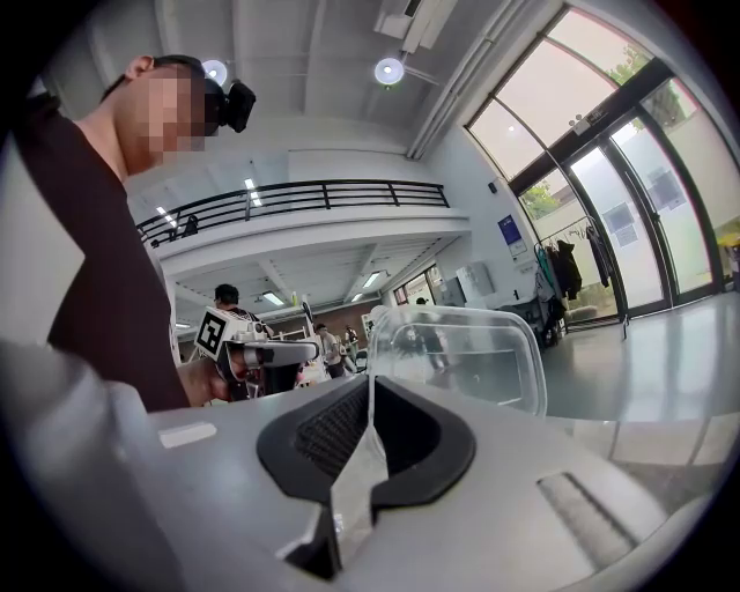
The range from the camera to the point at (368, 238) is 258 cm.
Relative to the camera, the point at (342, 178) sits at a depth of 300 cm.
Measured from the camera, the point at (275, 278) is 319 cm away.
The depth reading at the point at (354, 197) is 281 cm.
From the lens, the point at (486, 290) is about 289 cm away.
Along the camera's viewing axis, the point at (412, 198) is 323 cm out.
